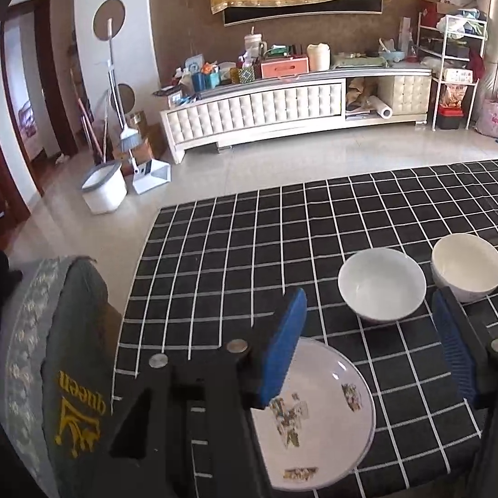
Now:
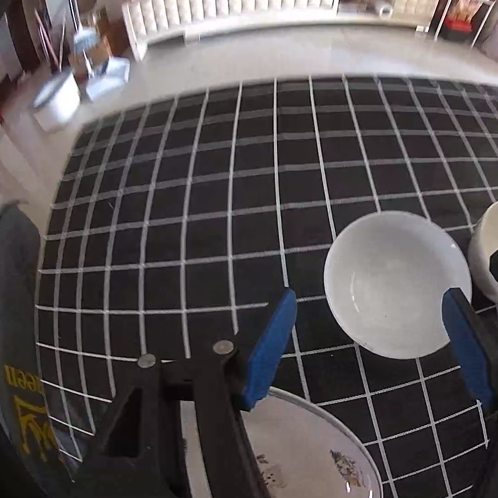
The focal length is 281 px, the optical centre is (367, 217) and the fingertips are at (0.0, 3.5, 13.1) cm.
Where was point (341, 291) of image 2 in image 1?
[349, 293]
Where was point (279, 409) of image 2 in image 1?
[308, 354]
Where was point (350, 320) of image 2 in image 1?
[355, 307]
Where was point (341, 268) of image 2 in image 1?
[349, 282]
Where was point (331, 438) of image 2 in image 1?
[342, 374]
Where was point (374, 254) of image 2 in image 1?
[369, 274]
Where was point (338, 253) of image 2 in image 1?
[346, 273]
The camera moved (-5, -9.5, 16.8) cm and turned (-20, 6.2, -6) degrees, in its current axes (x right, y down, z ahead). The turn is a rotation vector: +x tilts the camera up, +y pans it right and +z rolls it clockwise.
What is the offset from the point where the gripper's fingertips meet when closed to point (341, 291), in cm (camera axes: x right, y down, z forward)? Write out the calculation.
Same point in image 1: (349, 293)
Lens distortion: small
With the camera's turn undone = (349, 293) rotated by (20, -6.2, 6) degrees = (316, 190)
Disparity in y = 190 − 291 = -101 px
Pixels from centre = 190 − 217 = -27 px
Depth = (focal length × move down − pixels from centre × move ahead) ÷ disparity = (281 × (-9.5) − (-27) × 16.8) ÷ (-101) = (-2669.5 − (-453.6)) ÷ (-101) = -2215.9 ÷ (-101) = 21.9 cm
Right of the camera = (x − centre x) × depth ÷ focal length = (341 − 367) × 21.9 ÷ 281 = -2.0 cm
Down from the camera = (y − centre y) × depth ÷ focal length = (291 − 217) × 21.9 ÷ 281 = 5.8 cm
Offset = (right, down, depth) − fingertips = (-2.0, 5.8, 21.9) − (0.0, 3.5, 13.1) = (-2.0, 2.3, 8.8) cm
Between the fingers? no
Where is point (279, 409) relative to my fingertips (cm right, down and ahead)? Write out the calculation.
Same point in image 1: (308, 354)
Lens distortion: too large to triangulate
Estimated depth ≈ 16.1 cm
Right of the camera ≈ -6.3 cm
Down from the camera ≈ 13.9 cm
Offset = (right, down, depth) − fingertips = (-6.3, 13.9, 16.1) − (0.0, 3.5, 13.1) = (-6.3, 10.4, 3.0) cm
Between the fingers? no
